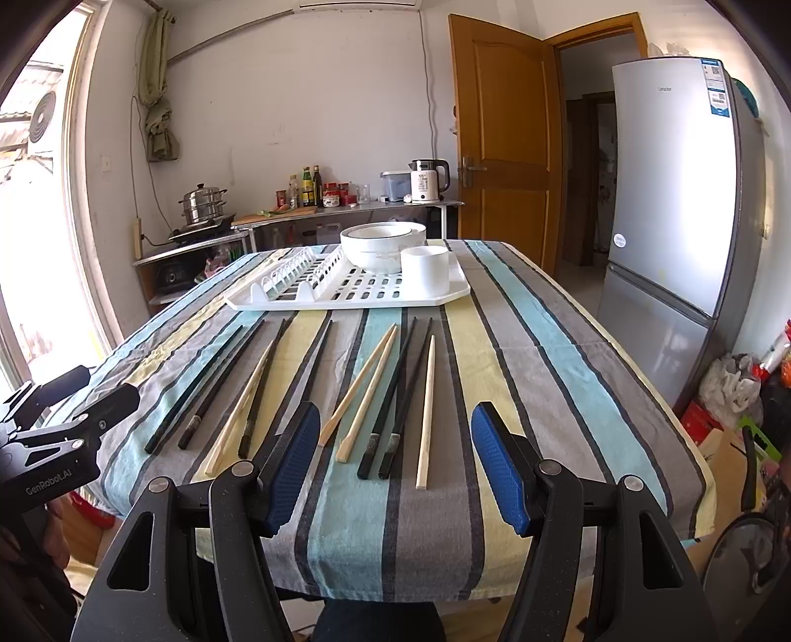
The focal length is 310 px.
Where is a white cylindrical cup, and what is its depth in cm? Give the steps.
Location: (424, 272)
Endpoints: (402, 272), (449, 270)
Size in pixels = √((449 − 402)² + (272 − 270)²) = 47 px
True size ≈ 6.5 cm
Depth = focal length × true size / size in pixels = 310 × 6.5 / 47 = 42.9 cm
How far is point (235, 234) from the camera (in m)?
1.298
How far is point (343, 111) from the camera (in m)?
1.505
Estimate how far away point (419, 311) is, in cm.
40.7
